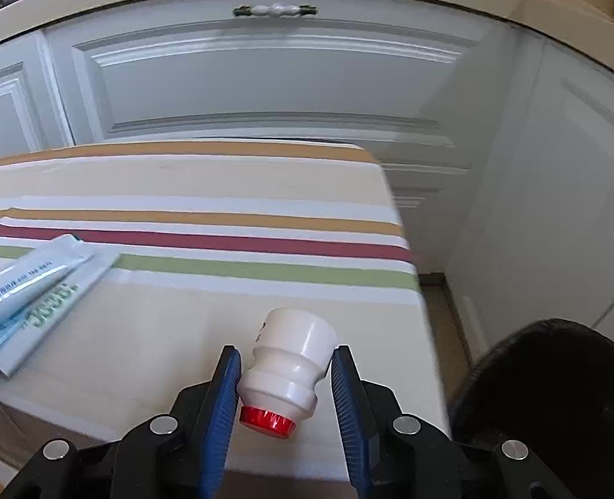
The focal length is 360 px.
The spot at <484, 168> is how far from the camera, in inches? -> Roughly 26.3 in from the viewpoint.
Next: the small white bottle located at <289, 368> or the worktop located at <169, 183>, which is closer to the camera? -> The small white bottle is closer to the camera.
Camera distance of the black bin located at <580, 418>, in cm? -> Maybe 25.7 cm.
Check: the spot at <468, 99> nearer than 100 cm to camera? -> Yes.
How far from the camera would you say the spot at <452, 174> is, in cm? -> Looks like 68.4 cm.
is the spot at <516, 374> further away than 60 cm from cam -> No.
